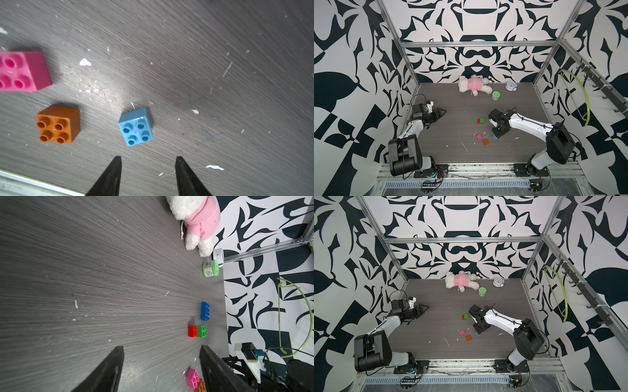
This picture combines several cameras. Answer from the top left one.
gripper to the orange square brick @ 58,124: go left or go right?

left

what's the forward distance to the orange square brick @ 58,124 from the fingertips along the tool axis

27 millimeters

